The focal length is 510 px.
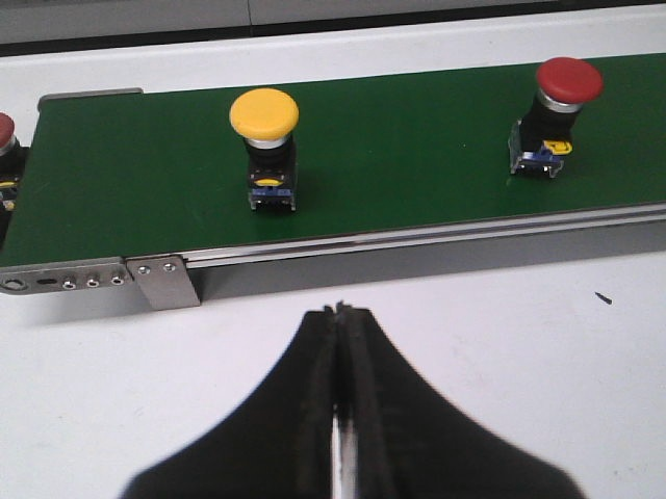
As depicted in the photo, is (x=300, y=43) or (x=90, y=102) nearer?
(x=90, y=102)

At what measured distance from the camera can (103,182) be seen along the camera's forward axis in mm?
348

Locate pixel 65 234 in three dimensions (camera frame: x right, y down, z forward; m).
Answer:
(-0.169, 0.005, 0.323)

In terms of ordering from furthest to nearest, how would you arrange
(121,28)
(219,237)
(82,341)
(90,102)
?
(121,28), (90,102), (82,341), (219,237)

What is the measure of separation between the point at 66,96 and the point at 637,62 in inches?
18.04

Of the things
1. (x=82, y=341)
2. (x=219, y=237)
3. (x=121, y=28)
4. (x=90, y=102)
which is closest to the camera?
(x=219, y=237)

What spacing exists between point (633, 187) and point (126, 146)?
0.353m

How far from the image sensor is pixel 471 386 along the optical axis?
1.121 ft

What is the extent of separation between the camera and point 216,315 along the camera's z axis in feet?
1.209

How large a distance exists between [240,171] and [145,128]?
0.273 feet

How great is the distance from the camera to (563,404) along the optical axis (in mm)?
336

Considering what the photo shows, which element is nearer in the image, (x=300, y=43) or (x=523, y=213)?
(x=523, y=213)

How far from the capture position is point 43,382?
0.340m

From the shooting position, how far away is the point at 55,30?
518mm

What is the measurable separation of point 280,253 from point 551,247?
220mm

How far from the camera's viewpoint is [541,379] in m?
0.345

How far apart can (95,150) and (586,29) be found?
0.515 m

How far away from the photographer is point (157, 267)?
32.2cm

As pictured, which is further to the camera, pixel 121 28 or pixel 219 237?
pixel 121 28

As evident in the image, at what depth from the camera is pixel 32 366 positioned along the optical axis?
0.345m

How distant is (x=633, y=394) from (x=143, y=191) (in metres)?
0.353

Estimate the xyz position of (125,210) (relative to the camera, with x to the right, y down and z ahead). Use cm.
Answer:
(-13.6, -1.0, 33.5)

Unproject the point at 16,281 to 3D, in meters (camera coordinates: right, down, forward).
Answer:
(-0.192, 0.033, 0.311)
